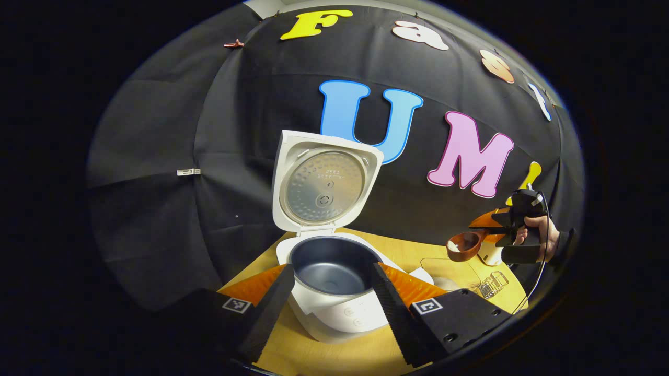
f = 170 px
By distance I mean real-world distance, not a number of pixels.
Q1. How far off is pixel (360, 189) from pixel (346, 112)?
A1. 29.1 centimetres

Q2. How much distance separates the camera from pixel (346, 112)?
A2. 47.6 centimetres

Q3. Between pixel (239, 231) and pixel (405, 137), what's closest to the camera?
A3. Pixel (405, 137)

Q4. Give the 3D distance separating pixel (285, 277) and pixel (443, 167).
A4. 58.5 centimetres

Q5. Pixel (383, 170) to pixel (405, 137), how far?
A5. 15.2 centimetres

